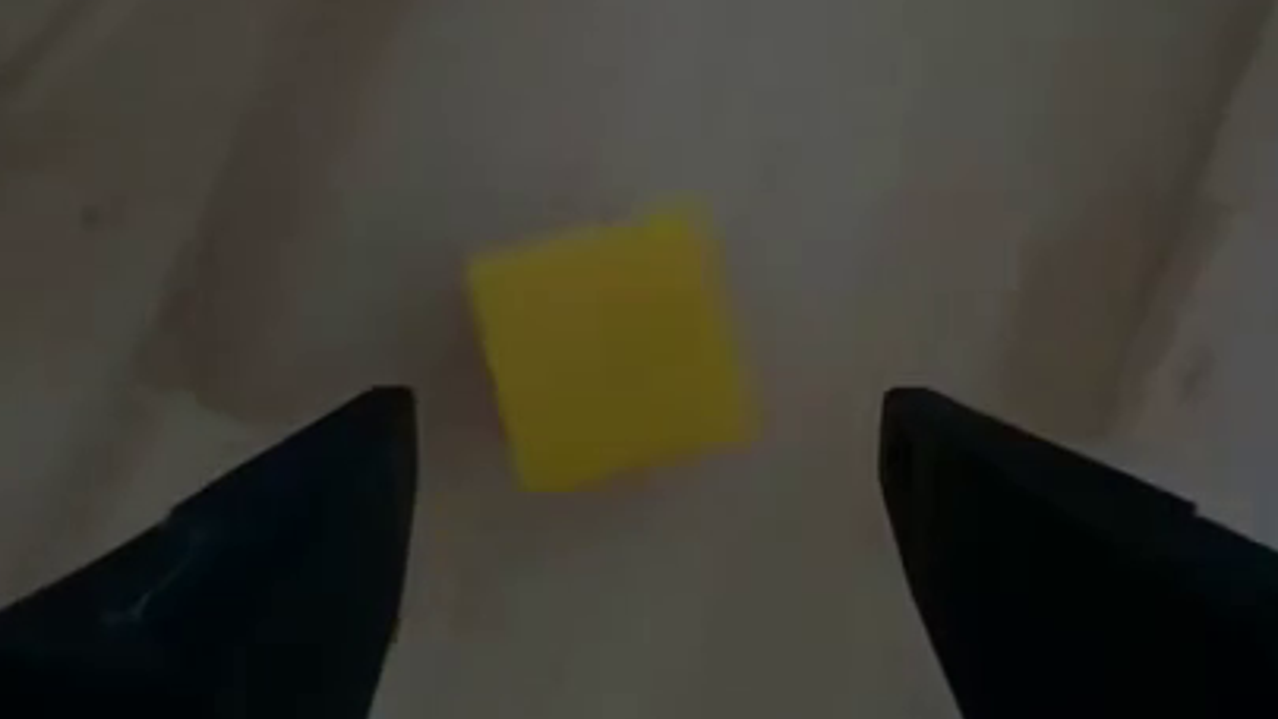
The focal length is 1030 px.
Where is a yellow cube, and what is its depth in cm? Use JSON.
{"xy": [613, 345], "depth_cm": 12.6}
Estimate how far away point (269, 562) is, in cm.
6.8
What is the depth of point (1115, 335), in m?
0.158
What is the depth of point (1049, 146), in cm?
16.0
